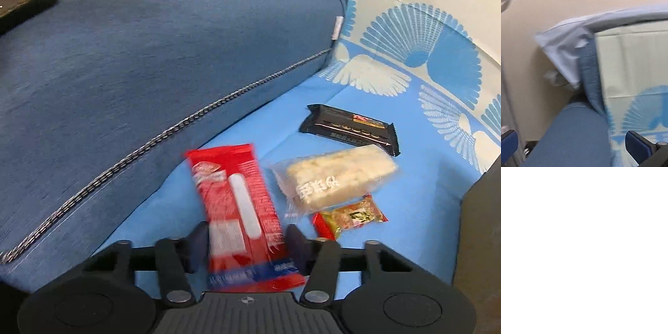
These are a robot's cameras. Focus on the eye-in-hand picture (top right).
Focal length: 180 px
Next: the surface at (566, 94) or the surface at (606, 134), which is closer to the camera? the surface at (606, 134)
If I'm looking through this camera, how far away is the surface at (522, 89)? about 896 mm
I'd like to know the distance between the surface at (515, 82) and the surface at (606, 134). about 584 mm
What's the distance from my viewpoint to the surface at (591, 13)? about 764 mm
